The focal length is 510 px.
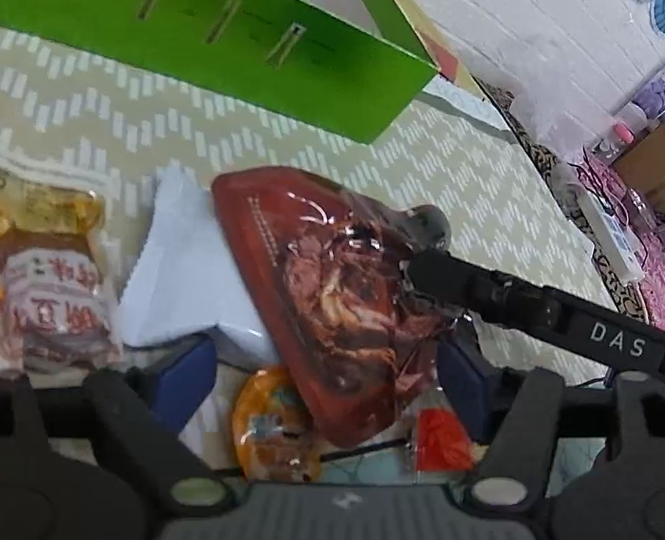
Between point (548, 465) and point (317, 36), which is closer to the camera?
point (548, 465)

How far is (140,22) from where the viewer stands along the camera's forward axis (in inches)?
8.07

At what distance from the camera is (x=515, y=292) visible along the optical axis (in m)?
0.19

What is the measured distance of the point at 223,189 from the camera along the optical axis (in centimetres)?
18.1

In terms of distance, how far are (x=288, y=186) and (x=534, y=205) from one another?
332mm

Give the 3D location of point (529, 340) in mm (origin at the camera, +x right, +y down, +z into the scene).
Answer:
(122, 46, 304)

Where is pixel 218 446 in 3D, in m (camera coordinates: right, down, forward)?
(-0.036, 0.056, 0.154)

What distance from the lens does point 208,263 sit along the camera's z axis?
171 mm

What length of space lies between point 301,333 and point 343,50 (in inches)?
6.19

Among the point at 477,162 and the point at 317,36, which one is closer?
the point at 317,36

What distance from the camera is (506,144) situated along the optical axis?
499mm

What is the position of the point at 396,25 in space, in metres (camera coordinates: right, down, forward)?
(0.042, -0.162, 0.311)

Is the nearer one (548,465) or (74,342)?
(548,465)

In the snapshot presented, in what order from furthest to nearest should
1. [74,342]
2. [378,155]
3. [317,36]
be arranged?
[378,155] > [317,36] > [74,342]

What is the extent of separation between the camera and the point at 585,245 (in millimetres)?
715

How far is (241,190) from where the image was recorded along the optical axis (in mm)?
182

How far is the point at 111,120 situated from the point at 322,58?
11.3cm

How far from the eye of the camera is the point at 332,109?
0.28 m

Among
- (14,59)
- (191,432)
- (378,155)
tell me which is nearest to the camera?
(191,432)

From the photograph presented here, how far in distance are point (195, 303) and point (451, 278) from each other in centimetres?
10.2

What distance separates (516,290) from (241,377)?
10.6 cm

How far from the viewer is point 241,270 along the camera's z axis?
173 mm

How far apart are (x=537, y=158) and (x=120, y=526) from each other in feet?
2.97
